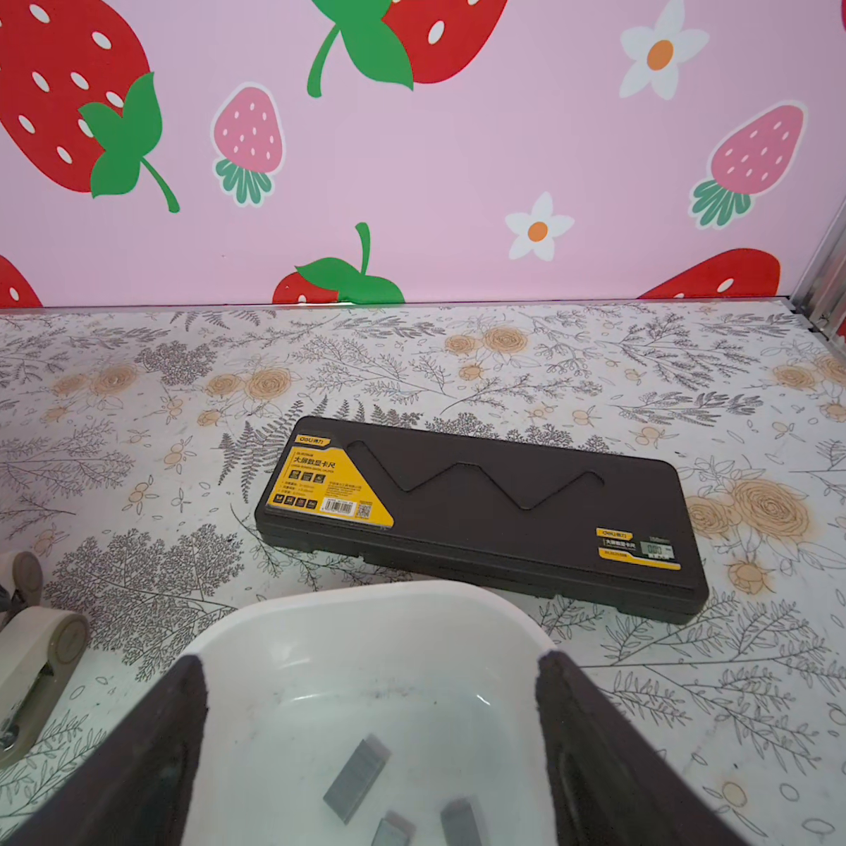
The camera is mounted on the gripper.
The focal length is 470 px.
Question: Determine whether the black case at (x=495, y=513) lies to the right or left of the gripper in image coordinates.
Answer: Right

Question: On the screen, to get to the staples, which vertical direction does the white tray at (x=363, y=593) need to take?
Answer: Down

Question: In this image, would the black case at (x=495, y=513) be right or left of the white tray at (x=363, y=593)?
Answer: Right

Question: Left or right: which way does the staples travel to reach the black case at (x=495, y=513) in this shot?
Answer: Right

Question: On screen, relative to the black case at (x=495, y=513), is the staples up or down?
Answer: Down

